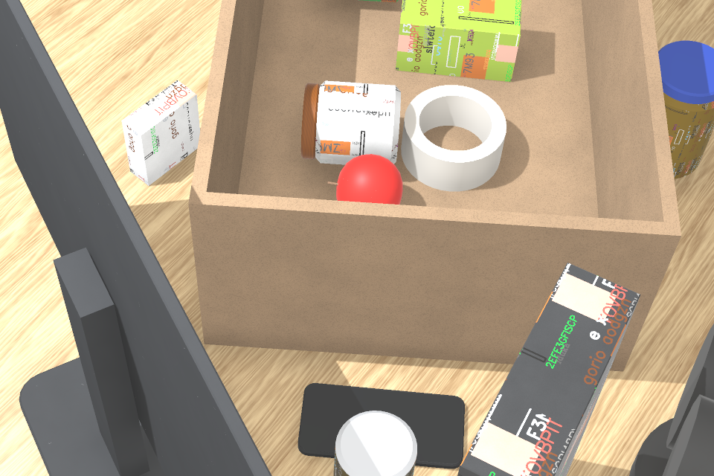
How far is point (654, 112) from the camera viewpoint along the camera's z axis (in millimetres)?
1088

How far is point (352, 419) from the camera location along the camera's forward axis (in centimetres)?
101.1

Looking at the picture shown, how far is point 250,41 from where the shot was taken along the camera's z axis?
4.316 ft

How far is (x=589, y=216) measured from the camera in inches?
50.87

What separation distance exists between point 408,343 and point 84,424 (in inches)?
12.00

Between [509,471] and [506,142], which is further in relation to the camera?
[506,142]

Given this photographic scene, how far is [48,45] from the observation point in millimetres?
1406

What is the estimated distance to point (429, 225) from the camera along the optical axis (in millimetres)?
1016

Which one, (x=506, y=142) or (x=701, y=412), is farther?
(x=506, y=142)

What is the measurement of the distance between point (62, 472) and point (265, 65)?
1.725 ft

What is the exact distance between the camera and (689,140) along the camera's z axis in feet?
4.17

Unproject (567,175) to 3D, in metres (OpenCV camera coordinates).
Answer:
(0.224, -0.066, 1.322)

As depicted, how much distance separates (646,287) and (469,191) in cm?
28.2

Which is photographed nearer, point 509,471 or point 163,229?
point 509,471

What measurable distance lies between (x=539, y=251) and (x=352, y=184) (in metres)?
0.25

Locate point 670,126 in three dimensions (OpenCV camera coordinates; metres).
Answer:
(0.316, -0.113, 1.258)

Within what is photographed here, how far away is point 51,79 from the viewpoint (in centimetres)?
77.1

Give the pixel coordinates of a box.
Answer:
(162, 132)
